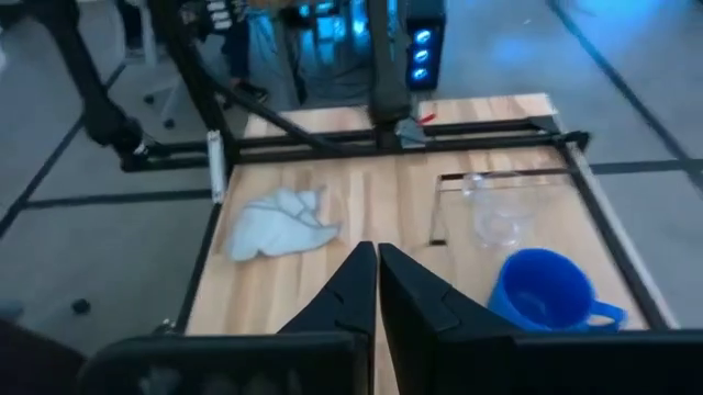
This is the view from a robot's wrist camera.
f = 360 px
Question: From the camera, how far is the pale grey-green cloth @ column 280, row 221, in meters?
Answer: 0.687 m

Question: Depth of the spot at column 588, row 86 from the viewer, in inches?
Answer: 90.1 in

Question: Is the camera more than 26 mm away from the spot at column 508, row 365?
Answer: Yes

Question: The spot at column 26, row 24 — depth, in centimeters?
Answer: 353.4 cm

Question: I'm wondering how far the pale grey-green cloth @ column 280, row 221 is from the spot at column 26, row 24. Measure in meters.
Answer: 4.545 m

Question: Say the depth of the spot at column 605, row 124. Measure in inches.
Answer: 81.3 in

